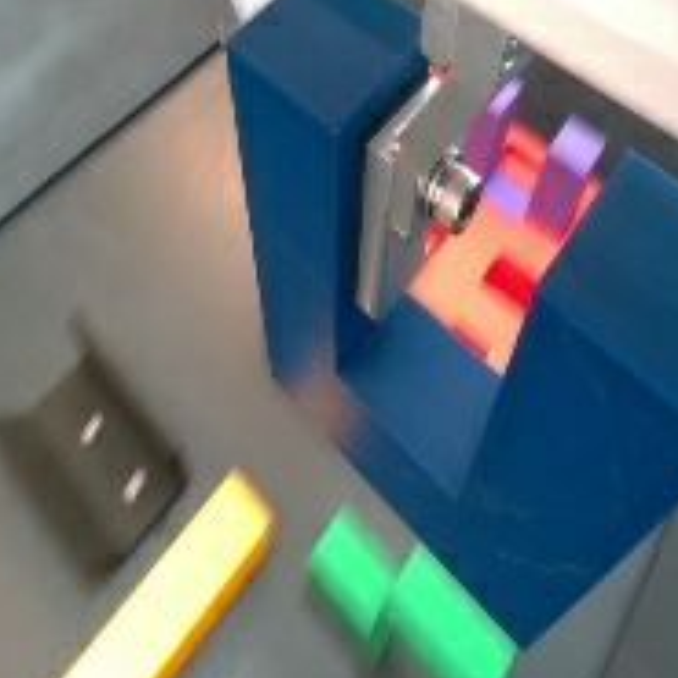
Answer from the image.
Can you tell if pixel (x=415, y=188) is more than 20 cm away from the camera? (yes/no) no
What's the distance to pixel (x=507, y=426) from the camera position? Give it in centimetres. 12.1 cm
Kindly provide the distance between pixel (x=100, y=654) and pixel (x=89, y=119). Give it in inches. 15.0 in
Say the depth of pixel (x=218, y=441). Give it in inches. 16.9 in
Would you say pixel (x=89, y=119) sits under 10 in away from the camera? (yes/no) no
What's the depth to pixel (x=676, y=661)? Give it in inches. 13.9 in
